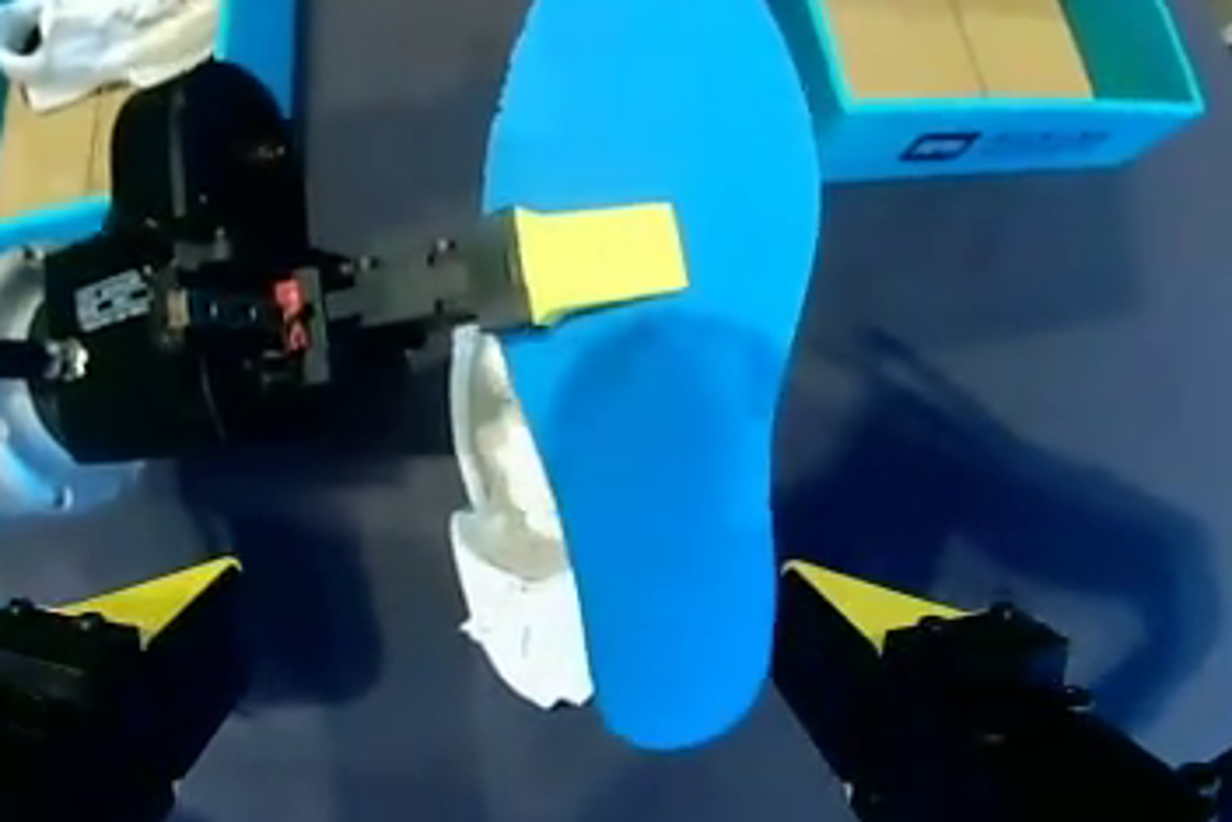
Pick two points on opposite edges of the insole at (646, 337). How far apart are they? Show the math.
Actual span ≈ 7.5 cm
Edge pixels: (504, 356), (796, 317)
Span in pixels = √((796 − 504)² + (356 − 317)²) = 295 px
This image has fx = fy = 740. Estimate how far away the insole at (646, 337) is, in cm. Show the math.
Depth = focal length × actual span / span in pixels = 740 × 7.5 / 295 = 18.8 cm
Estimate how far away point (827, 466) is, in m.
0.51
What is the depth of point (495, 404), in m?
0.49
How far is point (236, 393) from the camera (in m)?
0.18
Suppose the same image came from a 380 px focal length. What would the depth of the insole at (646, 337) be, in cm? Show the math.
Depth = focal length × actual span / span in pixels = 380 × 7.5 / 295 = 9.7 cm
